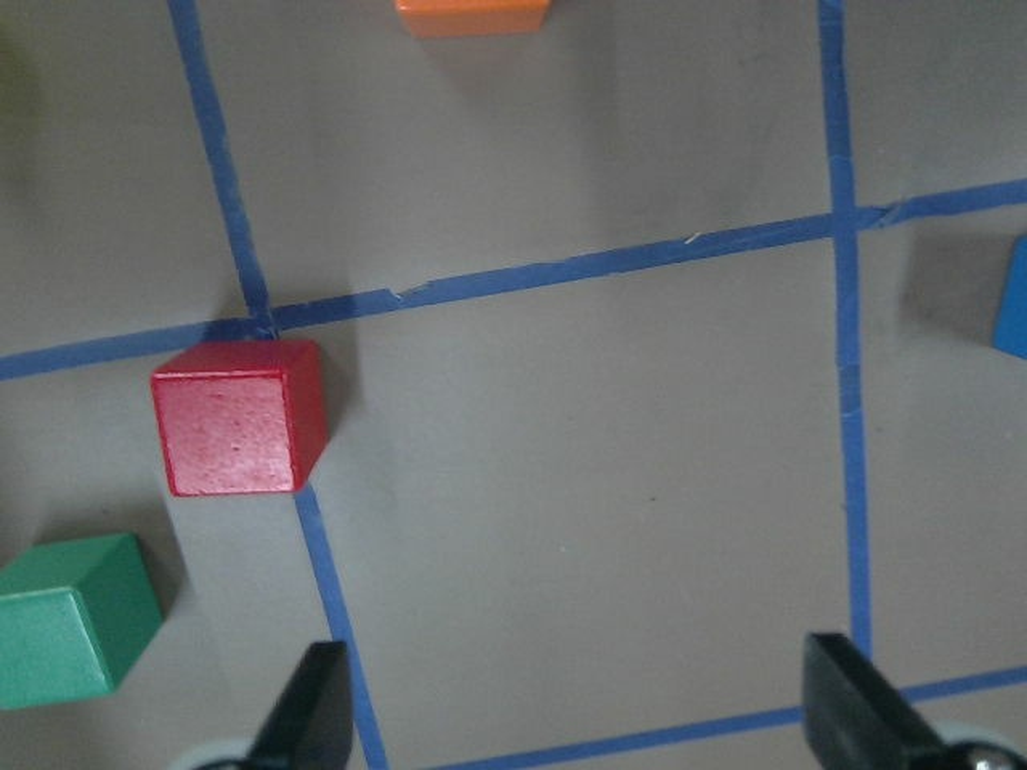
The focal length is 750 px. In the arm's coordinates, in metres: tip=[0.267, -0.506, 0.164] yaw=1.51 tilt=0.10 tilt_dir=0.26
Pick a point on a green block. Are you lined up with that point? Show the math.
Green block: at (81, 613)
Where the gripper would land: (531, 435)
Error right in the picture ~ -0.179 m
Error up in the picture ~ -0.052 m
Picture right, in the arm's axes = (cos(yaw), sin(yaw)) = (cos(1.51), sin(1.51)) = (0.061, 0.998)
Picture up, in the arm's axes = (-sin(yaw), cos(yaw)) = (-0.998, 0.061)
Move = error right * picture right + error up * picture up = -0.179 * (0.061, 0.998) + (-0.052) * (-0.998, 0.061) = (0.041, -0.182) m
Target = tip + move = (0.267, -0.506) + (0.041, -0.182) = (0.308, -0.688) m
Distance to move = sqrt(0.041**2 + (-0.182)**2) = 0.187 m
Lined up (within 0.02 m)? 0.187 >= 0.02, so no
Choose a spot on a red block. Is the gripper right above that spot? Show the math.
Red block: at (241, 405)
Where the gripper would land: (531, 435)
Error right in the picture ~ -0.106 m
Error up in the picture ~ 0.030 m
Picture right, in the arm's axes = (cos(yaw), sin(yaw)) = (cos(1.51), sin(1.51)) = (0.061, 0.998)
Picture up, in the arm's axes = (-sin(yaw), cos(yaw)) = (-0.998, 0.061)
Move = error right * picture right + error up * picture up = -0.106 * (0.061, 0.998) + 0.030 * (-0.998, 0.061) = (-0.036, -0.104) m
Target = tip + move = (0.267, -0.506) + (-0.036, -0.104) = (0.231, -0.610) m
Distance to move = sqrt((-0.036)**2 + (-0.104)**2) = 0.110 m
Lined up (within 0.02 m)? 0.110 >= 0.02, so no
